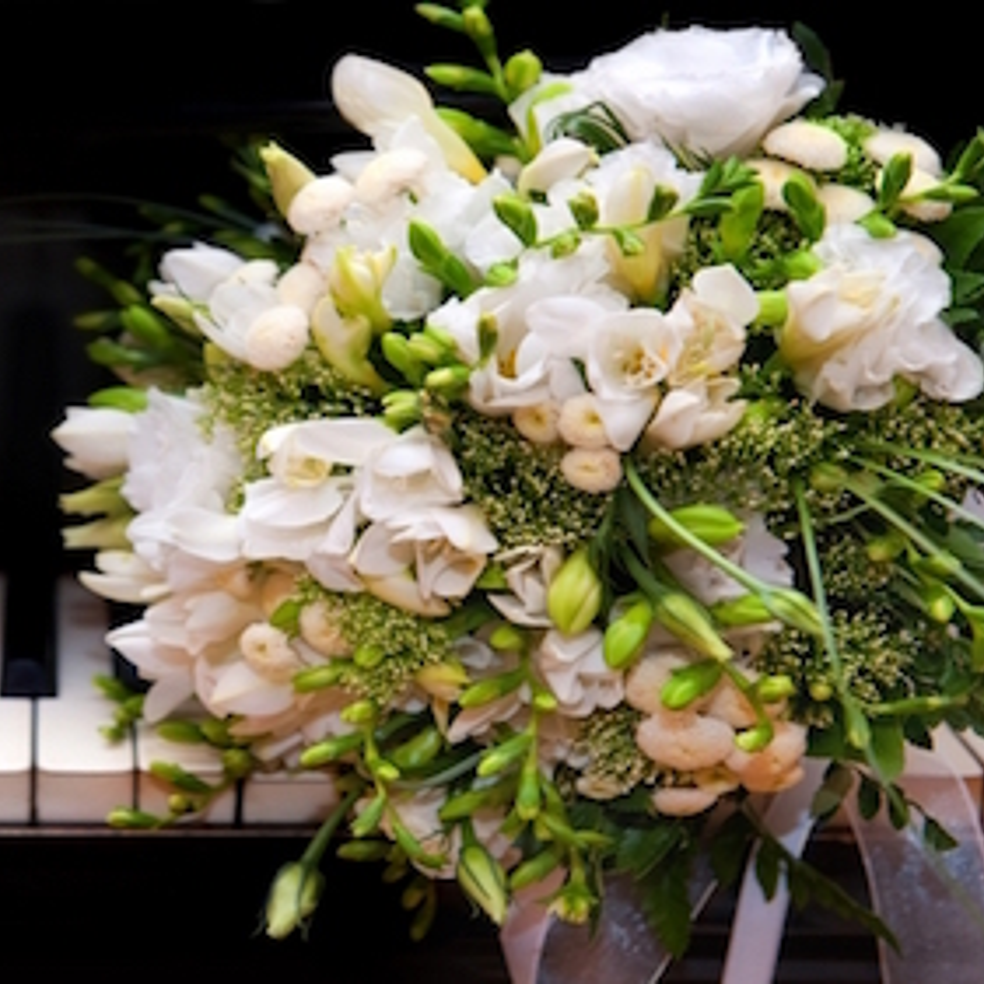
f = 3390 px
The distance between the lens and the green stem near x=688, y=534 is 69.4 cm.
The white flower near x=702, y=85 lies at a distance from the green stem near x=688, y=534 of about 10.3 cm.
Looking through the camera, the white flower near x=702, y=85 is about 72.9 cm away.
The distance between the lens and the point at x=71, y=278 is 88.1 cm.
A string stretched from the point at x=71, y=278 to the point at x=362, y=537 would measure 18.4 cm.
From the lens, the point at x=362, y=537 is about 72.1 cm away.
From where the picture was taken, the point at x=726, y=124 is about 73.5 cm away.
